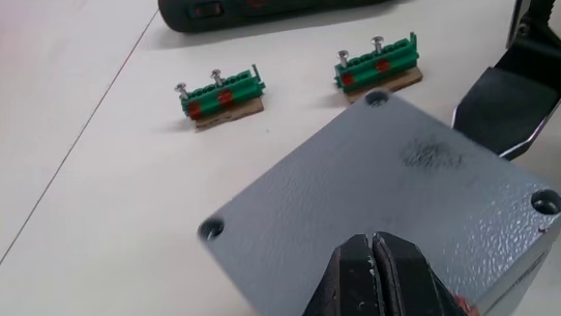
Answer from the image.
Knock the small green connector block at (399, 56) into the thin metal screw at (180, 87): which way does the thin metal screw at (180, 87) go on camera, left or right?
1: right 2: left

2

Turn this photo 90° to the right: does the thin metal screw at (180, 87) end up below or above the small green connector block at (399, 56)?
1: above 2: below

1

